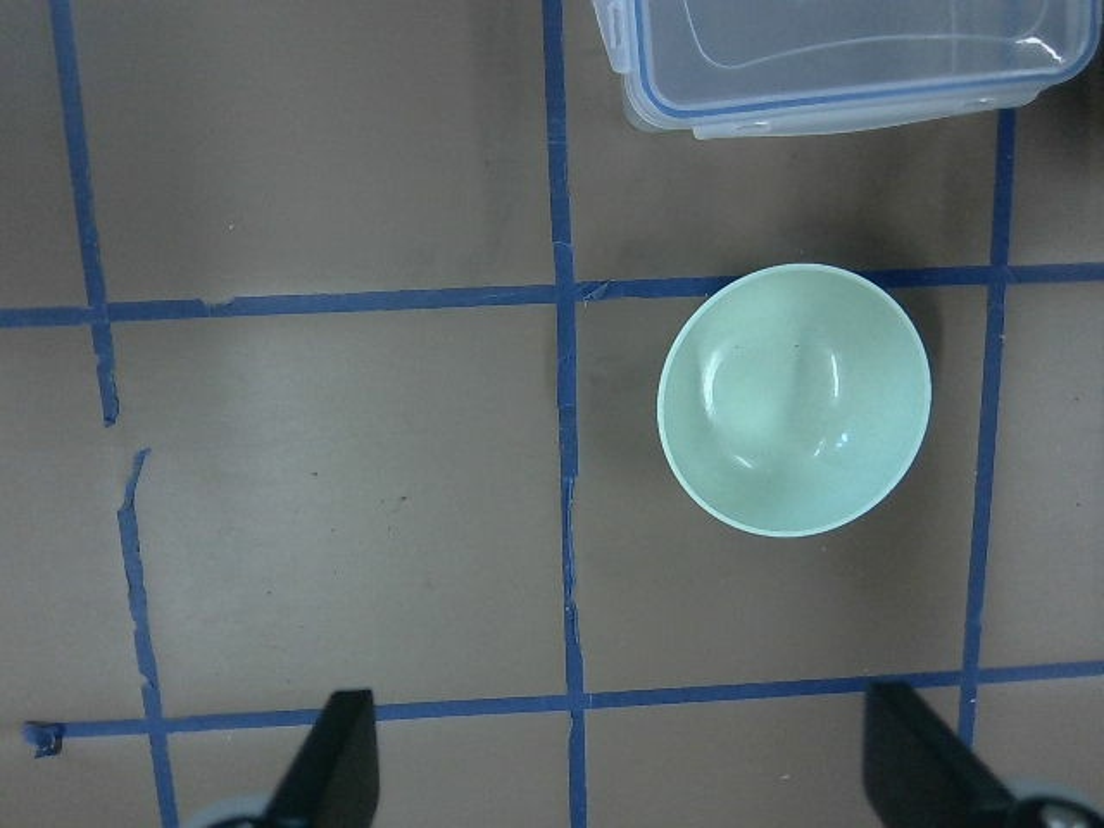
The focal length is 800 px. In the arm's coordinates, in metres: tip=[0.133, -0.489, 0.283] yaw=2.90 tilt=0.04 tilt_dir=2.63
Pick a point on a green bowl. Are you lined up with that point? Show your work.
Green bowl: at (796, 404)
Going straight down, the gripper lands at: (556, 453)
Offset right in the picture ≈ 0.134 m
Offset up in the picture ≈ 0.025 m
Picture right, in the arm's axes = (cos(yaw), sin(yaw)) = (cos(2.90), sin(2.90)) = (-0.971, 0.239)
Picture up, in the arm's axes = (-sin(yaw), cos(yaw)) = (-0.239, -0.971)
Move = offset right × picture right + offset up × picture up = 0.134 × (-0.971, 0.239) + 0.025 × (-0.239, -0.971) = (-0.136, 0.008) m
Target = tip + move = (0.133, -0.489) + (-0.136, 0.008) = (-0.003, -0.481) m
Distance to move = √((-0.136)² + 0.008²) = 0.136 m
Lined up (within 0.02 m)? 0.136 ≥ 0.02, so no
